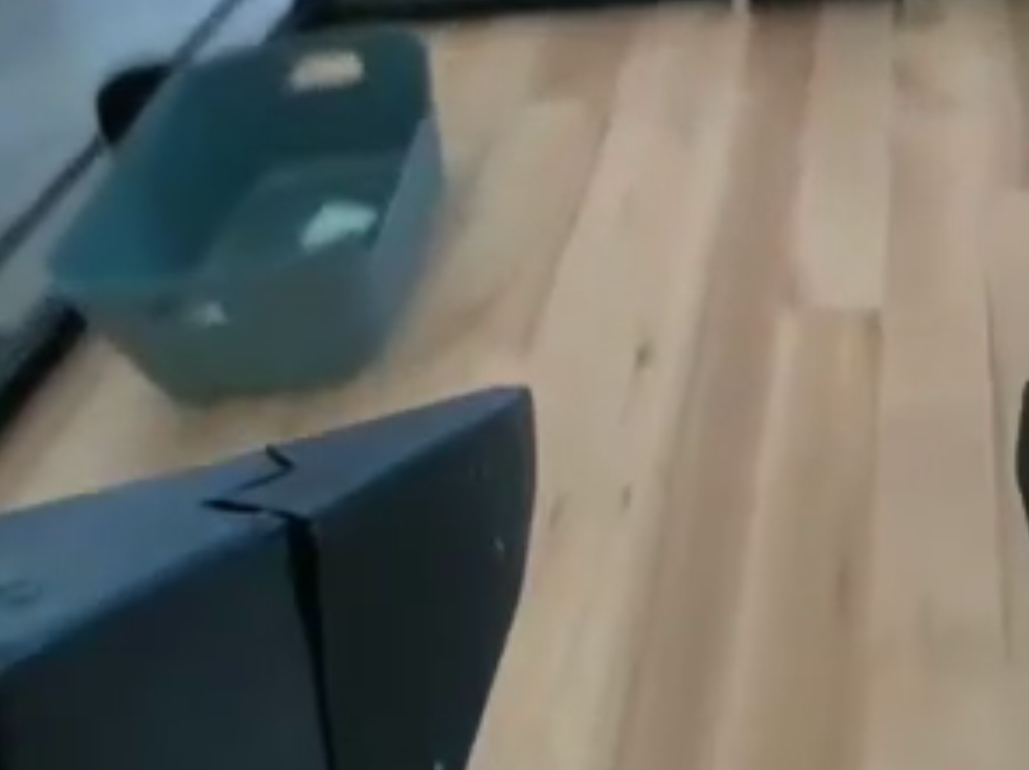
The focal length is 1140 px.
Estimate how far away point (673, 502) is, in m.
0.430
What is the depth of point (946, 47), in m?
0.648
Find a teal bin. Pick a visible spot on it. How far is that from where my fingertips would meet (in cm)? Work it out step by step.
Where the fingertips would meet: at (774, 437), depth ≈ 11.0 cm
Teal bin: at (250, 232), depth ≈ 61.5 cm
Ahead = object depth - fingertip depth = 61.5 - 11.0 = 50.5 cm
Right of the fingertips ≈ -23.7 cm
Down from the fingertips ≈ -2.3 cm
Distance = √(ahead² + right² + down²) = √(50.5² + (-23.7)² + (-2.3)²) = 55.8 cm
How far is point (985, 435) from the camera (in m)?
0.428
